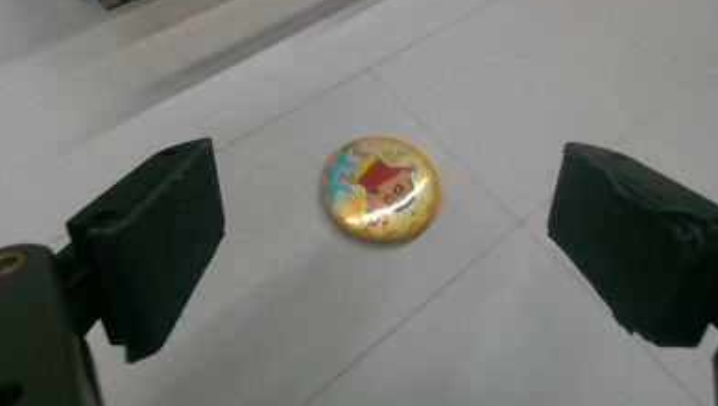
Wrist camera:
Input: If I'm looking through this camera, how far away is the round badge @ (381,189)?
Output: 0.146m.
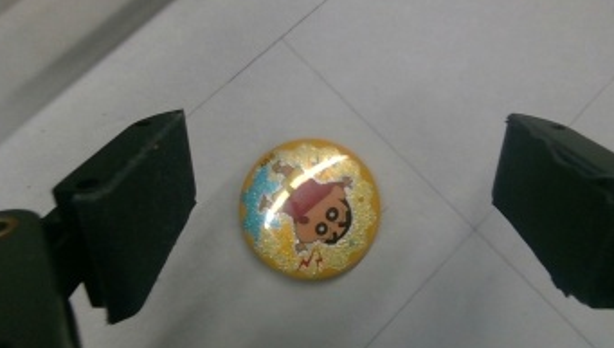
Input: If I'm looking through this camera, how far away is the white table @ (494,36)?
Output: 0.139m.
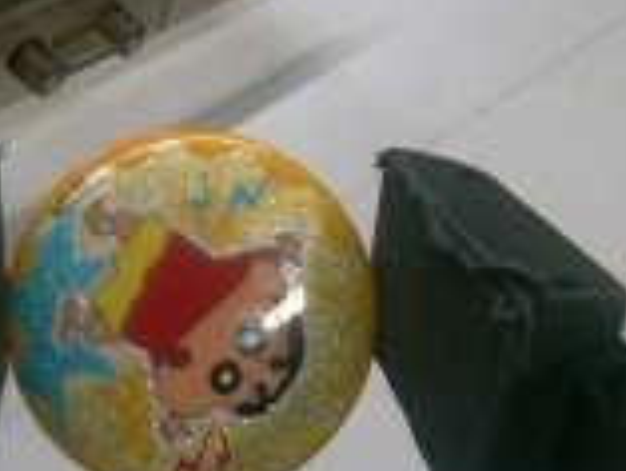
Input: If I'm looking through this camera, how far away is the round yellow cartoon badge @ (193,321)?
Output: 0.093m.
